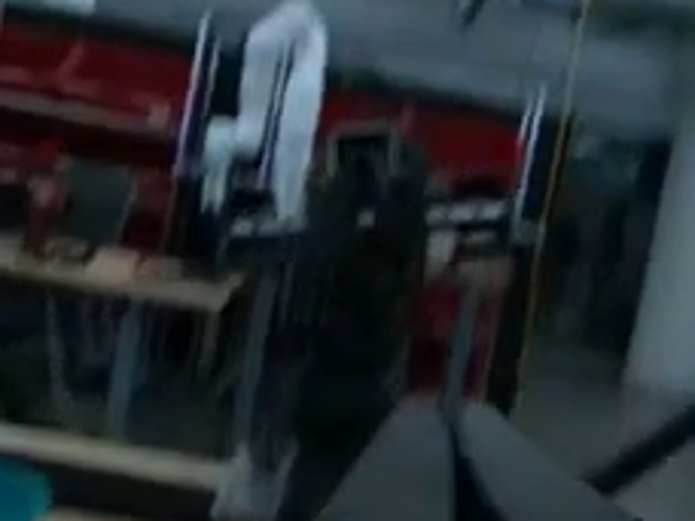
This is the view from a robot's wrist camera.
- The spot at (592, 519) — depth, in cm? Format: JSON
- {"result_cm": 7.5}
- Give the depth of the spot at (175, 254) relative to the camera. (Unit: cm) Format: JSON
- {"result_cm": 380.6}
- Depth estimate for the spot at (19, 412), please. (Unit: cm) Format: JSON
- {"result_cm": 352.6}
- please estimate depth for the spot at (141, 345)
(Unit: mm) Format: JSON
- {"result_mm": 3497}
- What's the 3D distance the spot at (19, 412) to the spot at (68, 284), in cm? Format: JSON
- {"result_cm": 76.0}
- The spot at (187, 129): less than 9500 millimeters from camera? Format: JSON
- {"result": true}
